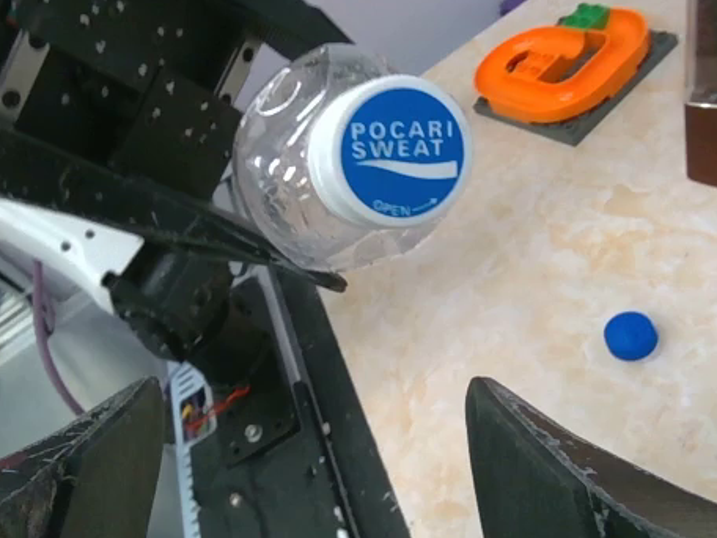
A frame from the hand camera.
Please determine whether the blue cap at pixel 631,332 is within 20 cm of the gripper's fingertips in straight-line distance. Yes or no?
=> no
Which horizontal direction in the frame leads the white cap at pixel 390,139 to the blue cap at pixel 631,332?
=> right
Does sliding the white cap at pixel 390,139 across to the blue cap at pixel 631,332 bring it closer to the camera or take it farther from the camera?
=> farther
